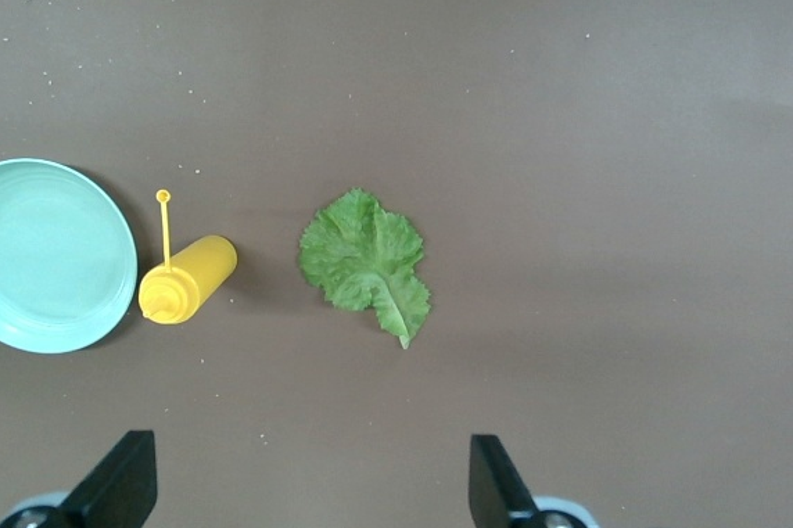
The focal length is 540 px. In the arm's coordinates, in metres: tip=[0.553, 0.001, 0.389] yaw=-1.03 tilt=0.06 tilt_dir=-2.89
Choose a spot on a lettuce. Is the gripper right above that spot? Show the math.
Lettuce: pixel (359, 250)
Spot straight below the gripper: (344, 246)
Error right in the image ≈ 0.015 m
Error up in the image ≈ -0.003 m
Image right, in the arm's axes = (cos(yaw), sin(yaw)) = (cos(-1.03), sin(-1.03)) = (0.515, -0.857)
Image up, in the arm's axes = (-sin(yaw), cos(yaw)) = (0.857, 0.515)
Move = error right × image right + error up × image up = 0.015 × (0.515, -0.857) + (-0.003) × (0.857, 0.515) = (0.005, -0.014) m
New position = tip + move = (0.553, 0.001) + (0.005, -0.014) = (0.558, -0.013) m
Distance to move = √(0.005² + (-0.014)²) = 0.015 m
Lined up (within 0.02 m)? 0.015 < 0.02, so yes
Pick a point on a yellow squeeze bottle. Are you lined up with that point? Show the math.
Yellow squeeze bottle: pixel (180, 283)
Spot straight below the gripper: (344, 246)
Error right in the image ≈ -0.122 m
Error up in the image ≈ -0.005 m
Image right, in the arm's axes = (cos(yaw), sin(yaw)) = (cos(-1.03), sin(-1.03)) = (0.515, -0.857)
Image up, in the arm's axes = (-sin(yaw), cos(yaw)) = (0.857, 0.515)
Move = error right × image right + error up × image up = -0.122 × (0.515, -0.857) + (-0.005) × (0.857, 0.515) = (-0.067, 0.102) m
New position = tip + move = (0.553, 0.001) + (-0.067, 0.102) = (0.486, 0.103) m
Distance to move = √((-0.067)² + 0.102²) = 0.122 m
Lined up (within 0.02 m)? 0.122 ≥ 0.02, so no
